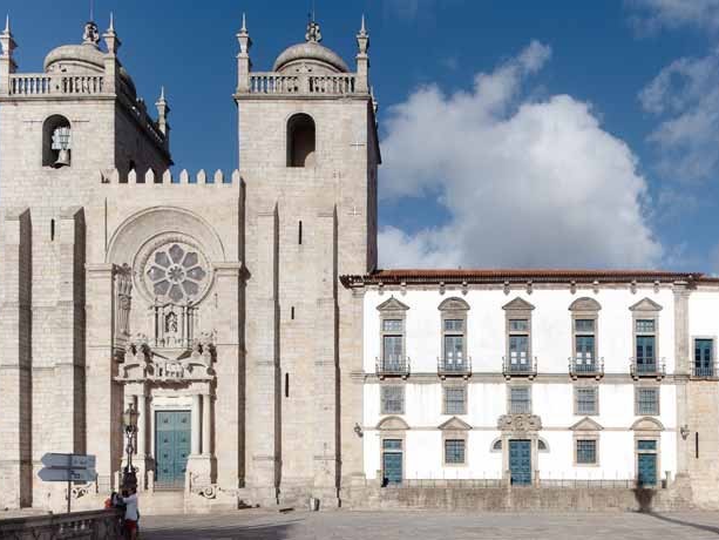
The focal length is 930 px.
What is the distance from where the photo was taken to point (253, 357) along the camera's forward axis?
40.7 m

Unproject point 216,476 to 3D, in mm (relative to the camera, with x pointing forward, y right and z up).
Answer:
(39826, -6118, -8802)

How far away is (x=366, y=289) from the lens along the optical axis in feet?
133

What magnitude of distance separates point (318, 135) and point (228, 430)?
45.0ft

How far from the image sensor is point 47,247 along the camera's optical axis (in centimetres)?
4151

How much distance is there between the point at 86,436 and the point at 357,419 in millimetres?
11781

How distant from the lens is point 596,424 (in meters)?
38.6

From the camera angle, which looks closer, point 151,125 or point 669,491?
point 669,491

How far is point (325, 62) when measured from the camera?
4534 centimetres

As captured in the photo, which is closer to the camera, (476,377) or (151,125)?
(476,377)

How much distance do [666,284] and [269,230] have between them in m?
17.2

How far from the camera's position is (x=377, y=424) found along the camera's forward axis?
39494 millimetres

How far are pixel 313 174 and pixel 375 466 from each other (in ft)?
43.4

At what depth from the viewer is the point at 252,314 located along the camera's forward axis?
41.0m

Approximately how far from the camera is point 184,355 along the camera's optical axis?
40814mm

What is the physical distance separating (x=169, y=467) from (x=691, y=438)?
73.3 ft

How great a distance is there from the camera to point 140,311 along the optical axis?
42.0 meters

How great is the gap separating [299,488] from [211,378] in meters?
6.05

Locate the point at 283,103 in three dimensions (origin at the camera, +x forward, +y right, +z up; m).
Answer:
(42.48, -3.48, 7.58)

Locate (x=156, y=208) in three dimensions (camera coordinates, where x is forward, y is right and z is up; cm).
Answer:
(4155, -904, 274)

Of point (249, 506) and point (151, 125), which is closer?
point (249, 506)
